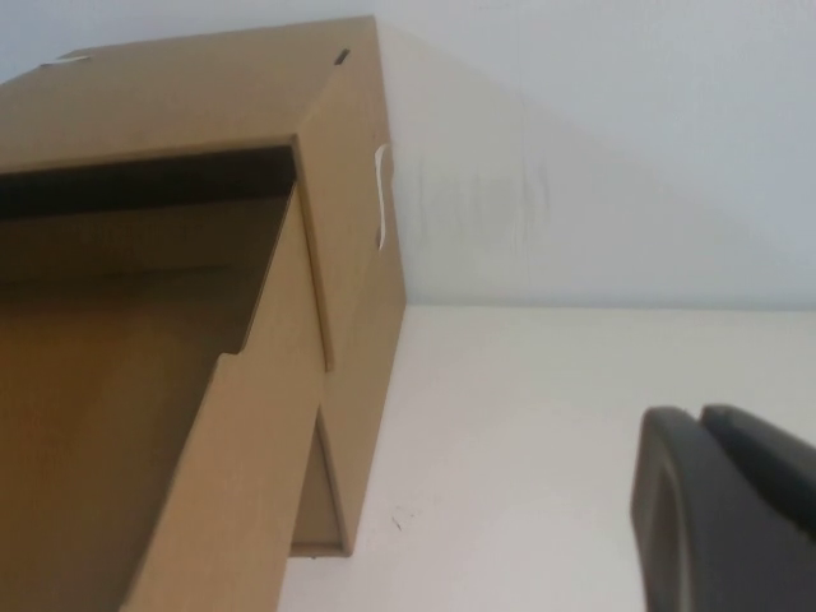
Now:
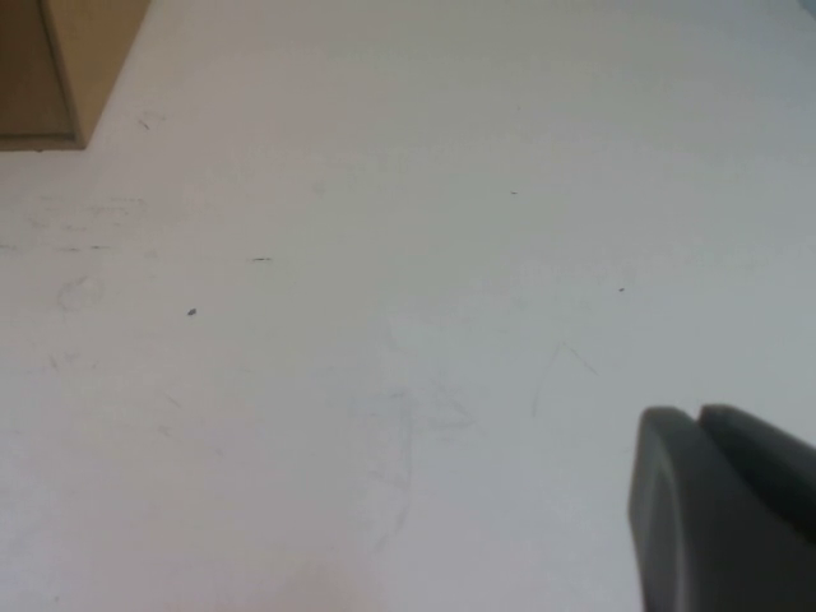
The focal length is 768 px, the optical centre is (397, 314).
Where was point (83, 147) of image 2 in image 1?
[349, 554]
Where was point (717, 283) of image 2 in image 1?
out of view
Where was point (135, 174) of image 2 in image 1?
[392, 589]
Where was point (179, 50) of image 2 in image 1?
[422, 423]
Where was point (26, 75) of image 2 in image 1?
[309, 505]
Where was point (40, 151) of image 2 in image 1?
[314, 555]
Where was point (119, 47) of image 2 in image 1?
[375, 433]
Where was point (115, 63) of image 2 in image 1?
[372, 451]
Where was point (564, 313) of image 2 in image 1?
out of view
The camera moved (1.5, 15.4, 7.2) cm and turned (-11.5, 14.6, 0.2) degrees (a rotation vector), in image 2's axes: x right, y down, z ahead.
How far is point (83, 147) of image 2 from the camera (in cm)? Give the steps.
In image 1: (349, 554)
Lens distortion: small
With the camera's turn undone = (349, 554) rotated by (11.5, -14.6, -0.2) degrees = (151, 400)
Shift in y = 400 - 147 = 253 px
Pixels from centre = 400 - 314 = 86 px
Depth = (focal length × move down - pixels from centre × move ahead) / shift = (768 × 15.4 - 86 × 7.2) / 253 = (11827.2 - 619.2) / 253 = 11208 / 253 = 44.3 cm
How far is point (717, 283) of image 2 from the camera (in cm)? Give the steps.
In image 1: out of view, so can't triangulate
Depth by eye ≈ 37.0 cm
